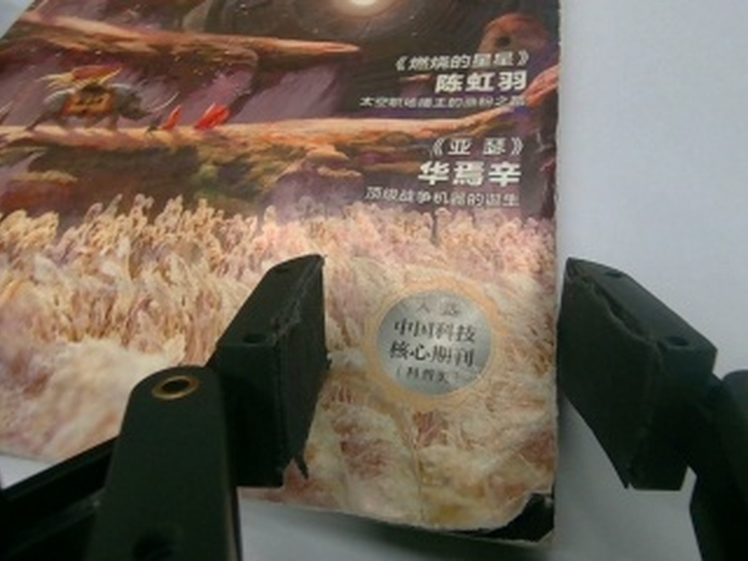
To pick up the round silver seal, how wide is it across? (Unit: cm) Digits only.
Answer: 2.1
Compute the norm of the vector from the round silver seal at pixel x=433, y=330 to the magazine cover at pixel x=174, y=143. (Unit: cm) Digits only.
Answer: 8.5
